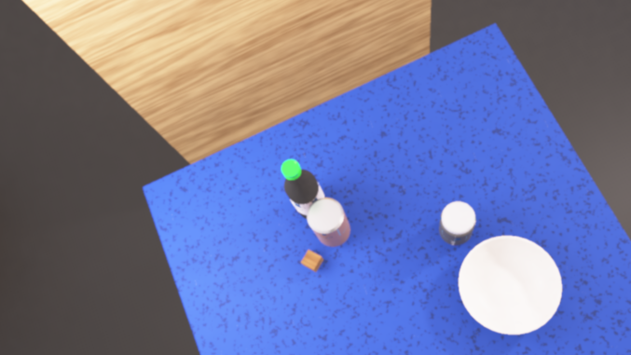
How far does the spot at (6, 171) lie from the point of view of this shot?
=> approx. 249.2 cm
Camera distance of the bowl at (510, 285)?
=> approx. 116.1 cm
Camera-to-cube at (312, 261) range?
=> approx. 120.5 cm
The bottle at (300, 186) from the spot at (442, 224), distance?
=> approx. 26.1 cm
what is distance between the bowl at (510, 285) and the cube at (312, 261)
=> approx. 36.2 cm
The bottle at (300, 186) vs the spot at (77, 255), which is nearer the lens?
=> the bottle at (300, 186)
